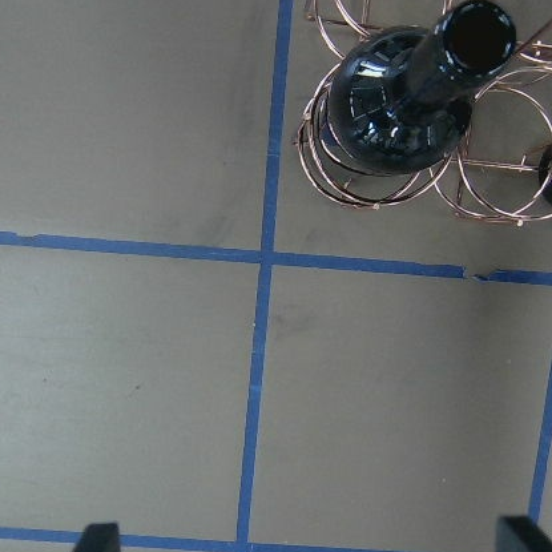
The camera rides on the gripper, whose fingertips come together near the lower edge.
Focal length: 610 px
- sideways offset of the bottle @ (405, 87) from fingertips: right by 5.0 centimeters
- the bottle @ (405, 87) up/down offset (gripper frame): up by 14.2 centimeters
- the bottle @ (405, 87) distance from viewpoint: 26.0 centimeters
